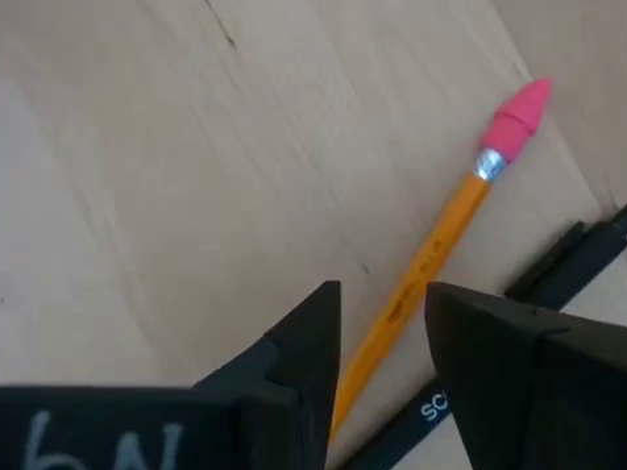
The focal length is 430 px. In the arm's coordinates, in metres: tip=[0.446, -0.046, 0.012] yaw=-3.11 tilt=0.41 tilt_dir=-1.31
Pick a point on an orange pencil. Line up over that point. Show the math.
Orange pencil: at (432, 270)
Spot straight below the gripper: (386, 300)
Gap right in the image ≈ 0.013 m
Gap up in the image ≈ 0.010 m
Image right, in the arm's axes = (cos(yaw), sin(yaw)) = (cos(-3.11), sin(-3.11)) = (-1.000, -0.032)
Image up, in the arm's axes = (-sin(yaw), cos(yaw)) = (0.032, -1.000)
Move = gap right × image right + gap up × image up = 0.013 × (-1.000, -0.032) + 0.010 × (0.032, -1.000) = (-0.013, -0.010) m
Target = tip + move = (0.446, -0.046) + (-0.013, -0.010) = (0.433, -0.056) m
Length of the move = √((-0.013)² + (-0.010)²) = 0.016 m
Lined up already (within 0.02 m)? 0.016 < 0.02, so yes
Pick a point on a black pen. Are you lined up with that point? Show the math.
Black pen: at (544, 283)
Spot straight below the gripper: (386, 300)
Gap right in the image ≈ 0.043 m
Gap up in the image ≈ 0.006 m
Image right, in the arm's axes = (cos(yaw), sin(yaw)) = (cos(-3.11), sin(-3.11)) = (-1.000, -0.032)
Image up, in the arm's axes = (-sin(yaw), cos(yaw)) = (0.032, -1.000)
Move = gap right × image right + gap up × image up = 0.043 × (-1.000, -0.032) + 0.006 × (0.032, -1.000) = (-0.043, -0.007) m
Target = tip + move = (0.446, -0.046) + (-0.043, -0.007) = (0.403, -0.053) m
Length of the move = √((-0.043)² + (-0.007)²) = 0.044 m
Lined up (within 0.02 m)? 0.044 ≥ 0.02, so no
